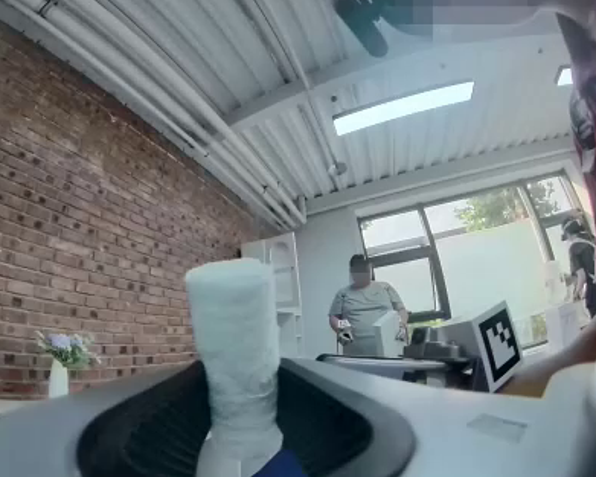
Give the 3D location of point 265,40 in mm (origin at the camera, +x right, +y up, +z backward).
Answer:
(-144, 1447, -1404)

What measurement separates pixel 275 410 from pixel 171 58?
80.75 inches

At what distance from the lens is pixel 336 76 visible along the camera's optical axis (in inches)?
62.22

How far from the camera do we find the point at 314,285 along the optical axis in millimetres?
3036

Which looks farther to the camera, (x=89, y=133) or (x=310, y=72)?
(x=310, y=72)

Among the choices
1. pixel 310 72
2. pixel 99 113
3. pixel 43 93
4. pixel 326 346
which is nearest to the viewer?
pixel 43 93

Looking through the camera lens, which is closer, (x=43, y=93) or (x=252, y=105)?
(x=43, y=93)

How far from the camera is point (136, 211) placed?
1157 millimetres

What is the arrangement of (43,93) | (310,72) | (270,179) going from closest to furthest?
1. (43,93)
2. (310,72)
3. (270,179)

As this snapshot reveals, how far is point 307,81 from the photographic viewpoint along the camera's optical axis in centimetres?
153.9

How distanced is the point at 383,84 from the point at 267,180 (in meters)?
1.395

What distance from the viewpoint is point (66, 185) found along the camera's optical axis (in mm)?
749

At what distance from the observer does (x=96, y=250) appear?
0.861 m

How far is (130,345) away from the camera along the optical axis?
91.6 centimetres

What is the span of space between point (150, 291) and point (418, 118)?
2909 mm

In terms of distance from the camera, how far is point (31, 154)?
57.8cm

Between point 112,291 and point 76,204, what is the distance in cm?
49.2

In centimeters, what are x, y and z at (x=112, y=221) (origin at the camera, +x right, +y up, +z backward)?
(-99.1, 10.8, -98.0)

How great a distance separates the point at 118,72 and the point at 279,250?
1.819 metres

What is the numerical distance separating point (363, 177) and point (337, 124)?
151.8 centimetres

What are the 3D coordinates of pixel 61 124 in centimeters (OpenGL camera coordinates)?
(-118.5, 65.5, -73.8)

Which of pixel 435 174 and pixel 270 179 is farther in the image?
pixel 435 174

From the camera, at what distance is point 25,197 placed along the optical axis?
1.782ft
